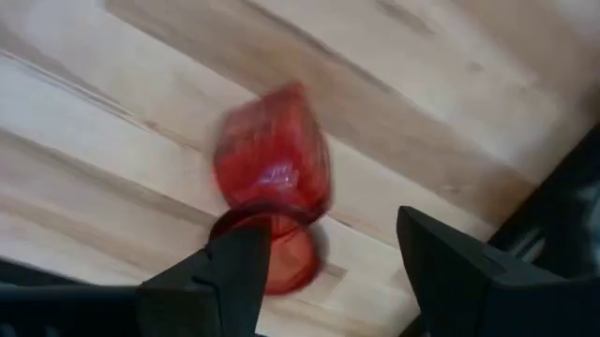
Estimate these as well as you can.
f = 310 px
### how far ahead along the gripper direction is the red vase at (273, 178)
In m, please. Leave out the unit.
0.017

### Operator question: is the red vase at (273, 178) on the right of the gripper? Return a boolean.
False

